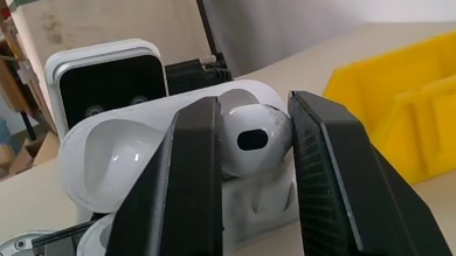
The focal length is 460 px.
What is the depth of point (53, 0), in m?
0.973
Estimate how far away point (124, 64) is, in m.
0.198
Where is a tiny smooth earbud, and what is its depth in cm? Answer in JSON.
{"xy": [253, 140], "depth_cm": 9.2}
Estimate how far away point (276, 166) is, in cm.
9.5
